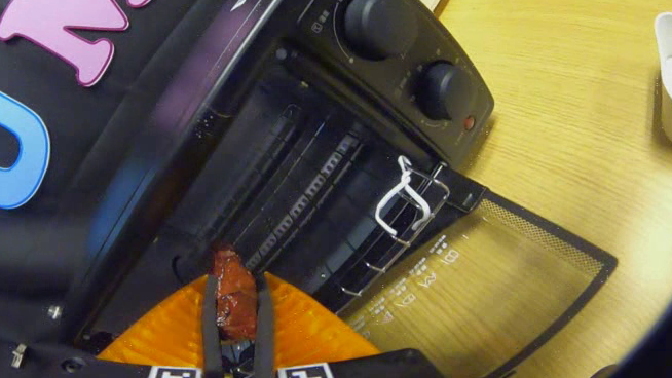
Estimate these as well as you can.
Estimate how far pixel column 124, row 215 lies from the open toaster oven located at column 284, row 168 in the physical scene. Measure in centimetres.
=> 17 cm
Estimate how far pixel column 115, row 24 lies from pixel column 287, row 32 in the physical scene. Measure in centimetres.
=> 63 cm
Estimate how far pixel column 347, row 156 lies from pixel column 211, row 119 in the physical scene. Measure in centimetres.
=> 15 cm
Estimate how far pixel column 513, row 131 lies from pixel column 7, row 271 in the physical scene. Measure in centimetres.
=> 101 cm
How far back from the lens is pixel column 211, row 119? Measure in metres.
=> 0.13 m
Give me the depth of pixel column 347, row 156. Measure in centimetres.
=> 27 cm
